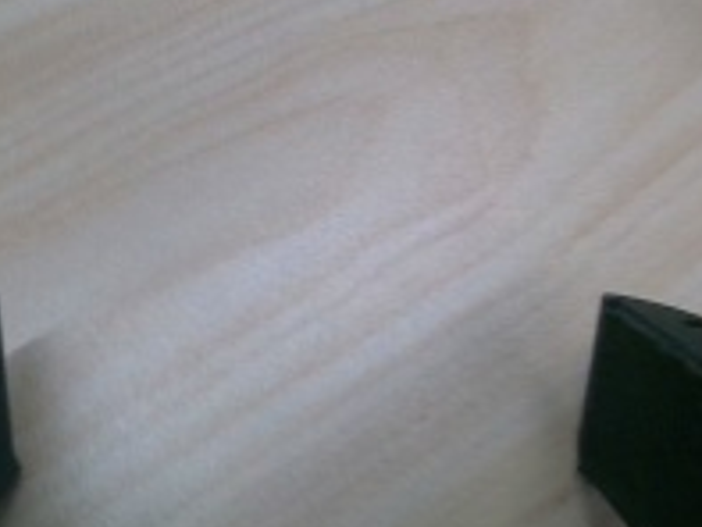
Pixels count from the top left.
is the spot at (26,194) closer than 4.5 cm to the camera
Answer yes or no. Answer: No.
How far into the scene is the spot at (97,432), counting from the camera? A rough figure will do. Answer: Approx. 10 cm.
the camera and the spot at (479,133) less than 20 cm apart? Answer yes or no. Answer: Yes.
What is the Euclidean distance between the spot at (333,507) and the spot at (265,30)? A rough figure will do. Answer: Approx. 8 cm.
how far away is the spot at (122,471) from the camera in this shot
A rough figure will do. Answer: Approx. 10 cm.
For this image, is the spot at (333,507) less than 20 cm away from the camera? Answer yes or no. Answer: Yes.
